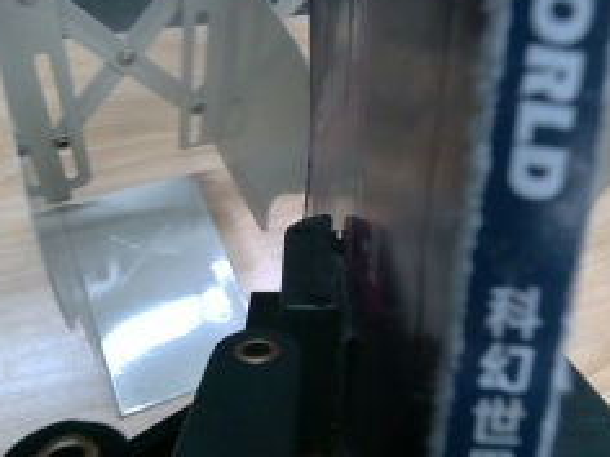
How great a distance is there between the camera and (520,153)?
0.04 m

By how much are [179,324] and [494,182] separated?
296 mm

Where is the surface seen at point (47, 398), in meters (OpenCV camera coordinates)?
(-0.132, 0.087, 0.284)

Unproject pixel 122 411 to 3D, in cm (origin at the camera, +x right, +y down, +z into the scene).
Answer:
(-9.4, 9.5, 28.7)

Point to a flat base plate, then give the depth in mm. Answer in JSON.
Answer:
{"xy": [140, 282], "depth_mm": 324}

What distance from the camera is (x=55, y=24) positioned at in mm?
241

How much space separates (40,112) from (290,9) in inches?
5.51

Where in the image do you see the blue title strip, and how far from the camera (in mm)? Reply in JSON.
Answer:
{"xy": [515, 243], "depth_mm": 40}

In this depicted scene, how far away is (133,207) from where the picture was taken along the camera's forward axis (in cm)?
34.8

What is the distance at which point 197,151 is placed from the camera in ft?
1.25

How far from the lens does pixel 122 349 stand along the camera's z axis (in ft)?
0.99

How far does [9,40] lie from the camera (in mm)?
233

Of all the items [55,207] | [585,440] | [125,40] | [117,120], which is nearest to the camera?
[585,440]

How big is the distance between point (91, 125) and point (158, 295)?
133 millimetres

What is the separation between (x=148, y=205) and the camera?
0.35 m

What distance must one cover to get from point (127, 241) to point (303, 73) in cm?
16.6

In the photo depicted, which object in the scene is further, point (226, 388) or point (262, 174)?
point (262, 174)

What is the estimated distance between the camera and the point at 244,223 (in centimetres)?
36.0

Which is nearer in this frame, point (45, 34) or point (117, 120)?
point (45, 34)
